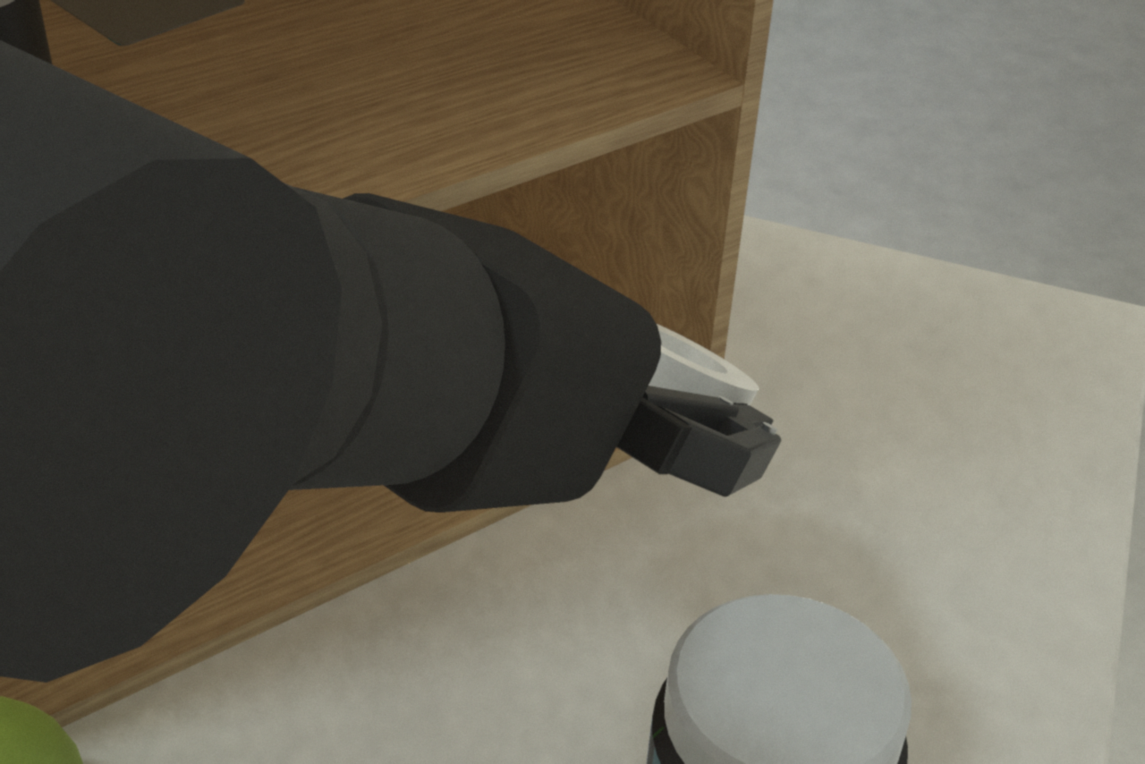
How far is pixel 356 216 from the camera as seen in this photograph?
286 mm

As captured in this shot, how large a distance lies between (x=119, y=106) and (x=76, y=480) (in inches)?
2.03

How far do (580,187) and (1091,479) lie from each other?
9.61 inches

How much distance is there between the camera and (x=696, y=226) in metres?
0.582

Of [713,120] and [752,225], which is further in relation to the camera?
[752,225]

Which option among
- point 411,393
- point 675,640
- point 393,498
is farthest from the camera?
point 393,498

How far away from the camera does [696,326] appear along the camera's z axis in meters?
0.607

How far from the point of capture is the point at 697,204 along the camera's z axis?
0.576 meters

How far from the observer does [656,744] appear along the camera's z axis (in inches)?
14.35

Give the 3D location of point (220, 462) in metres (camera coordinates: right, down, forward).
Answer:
(-0.052, 0.012, 0.223)

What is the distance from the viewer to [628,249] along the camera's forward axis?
2.063 feet

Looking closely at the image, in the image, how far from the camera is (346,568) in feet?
1.810

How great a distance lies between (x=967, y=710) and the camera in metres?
0.524

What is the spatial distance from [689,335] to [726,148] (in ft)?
0.305

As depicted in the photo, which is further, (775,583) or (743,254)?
(743,254)

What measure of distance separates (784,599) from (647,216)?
0.263m

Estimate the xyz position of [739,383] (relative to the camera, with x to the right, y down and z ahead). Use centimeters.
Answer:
(5.1, 0.0, 45.7)

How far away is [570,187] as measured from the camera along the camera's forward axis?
2.132 ft

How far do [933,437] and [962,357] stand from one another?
5.9 cm

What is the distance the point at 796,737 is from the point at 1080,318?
41.6 cm

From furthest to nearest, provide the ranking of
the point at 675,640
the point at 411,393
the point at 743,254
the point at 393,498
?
the point at 743,254, the point at 393,498, the point at 675,640, the point at 411,393

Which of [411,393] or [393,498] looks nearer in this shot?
[411,393]

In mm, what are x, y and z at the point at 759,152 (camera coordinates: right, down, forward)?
(302, -370, 2425)
